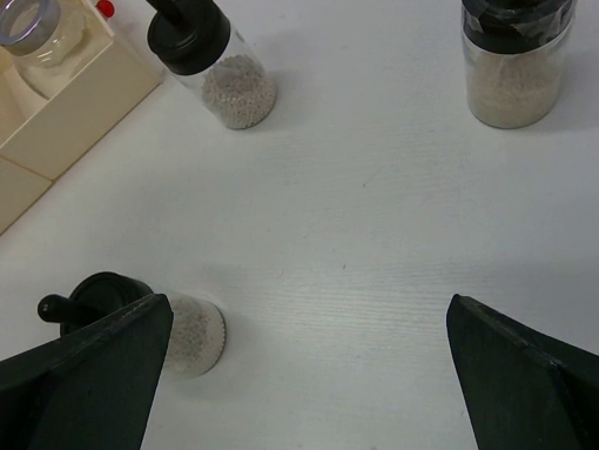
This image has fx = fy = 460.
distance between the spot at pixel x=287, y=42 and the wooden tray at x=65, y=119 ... 9.2 inches
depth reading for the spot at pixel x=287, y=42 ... 17.8 inches
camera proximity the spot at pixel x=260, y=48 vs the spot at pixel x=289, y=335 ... the spot at pixel x=289, y=335
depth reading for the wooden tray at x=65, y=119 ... 18.4 inches
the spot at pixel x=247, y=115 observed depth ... 16.5 inches
